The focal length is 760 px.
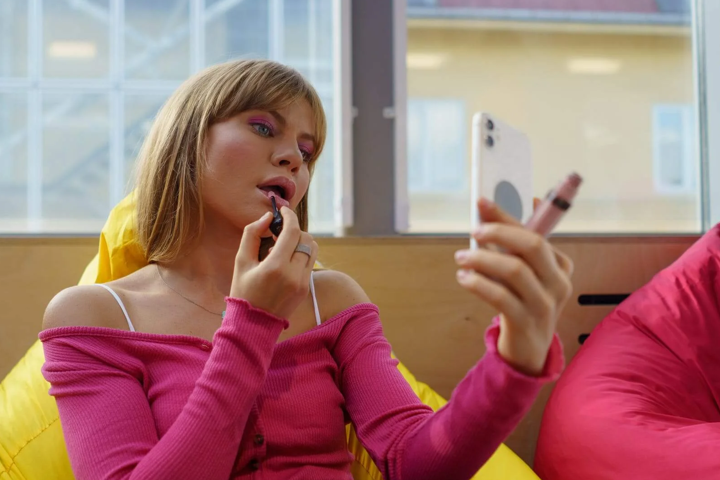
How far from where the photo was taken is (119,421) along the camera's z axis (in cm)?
89

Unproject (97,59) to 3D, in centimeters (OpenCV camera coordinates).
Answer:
(-66, -45, 189)

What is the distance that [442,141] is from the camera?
2048mm

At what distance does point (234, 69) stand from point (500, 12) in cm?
123

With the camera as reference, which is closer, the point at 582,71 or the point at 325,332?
the point at 325,332

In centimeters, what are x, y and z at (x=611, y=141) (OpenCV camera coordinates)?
(72, -28, 220)

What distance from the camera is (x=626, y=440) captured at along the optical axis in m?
1.25

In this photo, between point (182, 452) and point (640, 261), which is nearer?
point (182, 452)

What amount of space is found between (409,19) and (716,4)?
2.93ft

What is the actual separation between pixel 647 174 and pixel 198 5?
52.8 inches

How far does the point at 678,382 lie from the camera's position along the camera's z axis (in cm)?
145

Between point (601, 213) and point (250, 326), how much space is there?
1.57m

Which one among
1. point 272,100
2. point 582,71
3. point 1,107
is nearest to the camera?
point 272,100

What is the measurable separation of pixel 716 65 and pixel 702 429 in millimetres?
1319

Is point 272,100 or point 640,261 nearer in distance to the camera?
point 272,100

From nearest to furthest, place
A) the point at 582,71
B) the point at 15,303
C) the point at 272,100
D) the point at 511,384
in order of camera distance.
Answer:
1. the point at 511,384
2. the point at 272,100
3. the point at 15,303
4. the point at 582,71

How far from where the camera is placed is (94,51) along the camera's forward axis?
6.19 ft

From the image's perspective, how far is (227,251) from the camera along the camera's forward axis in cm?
115

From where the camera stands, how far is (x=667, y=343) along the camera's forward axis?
1.51 meters

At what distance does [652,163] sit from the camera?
7.30 feet

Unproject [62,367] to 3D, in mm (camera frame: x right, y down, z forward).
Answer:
(-371, 159, 935)

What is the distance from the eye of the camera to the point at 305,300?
1.14 m

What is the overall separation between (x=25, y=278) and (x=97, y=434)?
77cm
